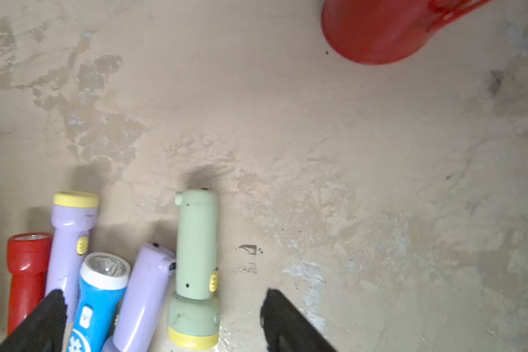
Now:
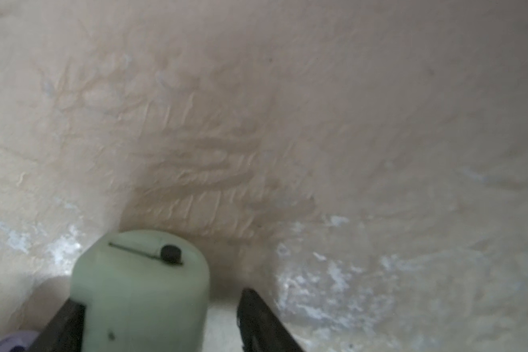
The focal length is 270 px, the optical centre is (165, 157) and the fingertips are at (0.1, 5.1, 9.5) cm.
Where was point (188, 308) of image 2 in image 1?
[212, 204]
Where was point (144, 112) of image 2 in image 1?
[197, 153]
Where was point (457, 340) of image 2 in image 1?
[319, 219]
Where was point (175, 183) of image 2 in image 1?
[209, 174]
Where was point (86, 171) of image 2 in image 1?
[177, 175]
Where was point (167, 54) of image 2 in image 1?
[203, 134]
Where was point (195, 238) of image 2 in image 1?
[218, 192]
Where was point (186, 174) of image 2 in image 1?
[213, 171]
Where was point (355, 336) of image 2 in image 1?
[283, 224]
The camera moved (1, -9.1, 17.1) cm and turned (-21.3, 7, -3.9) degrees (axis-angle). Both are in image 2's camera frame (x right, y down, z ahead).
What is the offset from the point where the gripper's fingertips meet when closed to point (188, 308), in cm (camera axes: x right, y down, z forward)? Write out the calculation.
In image 1: (212, 204)
Lens distortion: small
Without the rotation = (212, 204) rotated by (21.3, -7, 3.9) degrees = (178, 104)
Parallax in y = 104 - 308 = -204 px
Pixels from centre = 104 - 157 = -53 px
Depth = (focal length × move down - pixels from centre × move ahead) / parallax = (270 × (-9.1) - (-53) × 17.1) / (-204) = (-2457 - (-906.3)) / (-204) = -1550.7 / (-204) = 7.6 cm
Right of the camera ≈ 0.7 cm
Down from the camera ≈ 4.0 cm
Offset = (right, down, depth) - fingertips = (0.7, 4.0, 7.6) - (0.1, 5.1, 9.5) = (0.6, -1.1, -1.9) cm
Between the fingers? no
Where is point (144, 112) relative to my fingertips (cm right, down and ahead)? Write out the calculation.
In image 1: (197, 153)
Lens distortion: small
Without the rotation = (197, 153) rotated by (21.3, -7, 3.9) degrees = (169, 49)
Parallax in y = 49 - 112 = -63 px
Pixels from centre = 49 - 157 = -108 px
Depth = (focal length × move down - pixels from centre × move ahead) / parallax = (270 × (-9.1) - (-108) × 17.1) / (-63) = (-2457 - (-1846.8)) / (-63) = -610.2 / (-63) = 9.7 cm
Right of the camera = (x - centre x) × depth / focal length = (144 - 165) × 9.7 / 270 = -0.8 cm
Down from the camera = (y - centre y) × depth / focal length = (112 - 157) × 9.7 / 270 = -1.6 cm
Offset = (right, down, depth) - fingertips = (-0.8, -1.6, 9.7) - (0.1, 5.1, 9.5) = (-0.9, -6.7, 0.2) cm
Between the fingers? no
